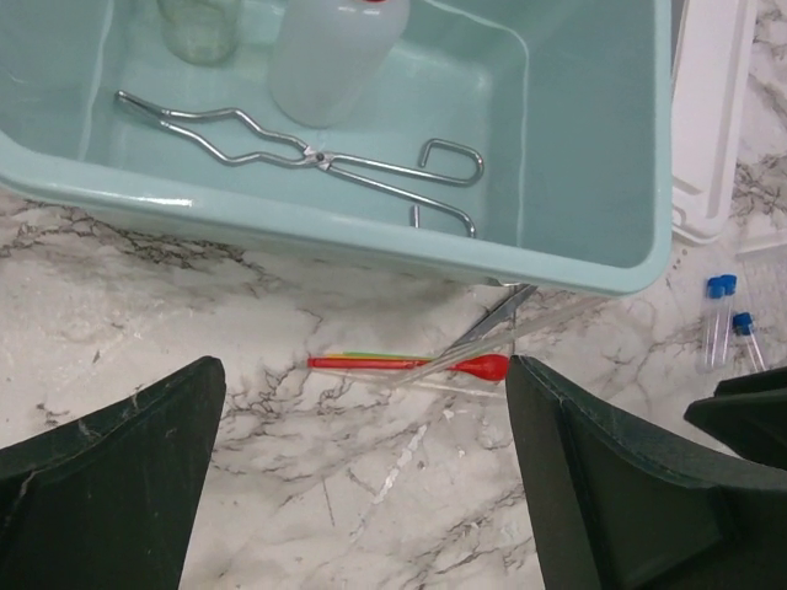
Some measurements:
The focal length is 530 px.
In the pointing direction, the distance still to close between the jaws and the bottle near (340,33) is 18.4 cm.
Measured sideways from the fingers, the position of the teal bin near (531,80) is 10.0 cm to the right.
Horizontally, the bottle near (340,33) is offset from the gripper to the left.
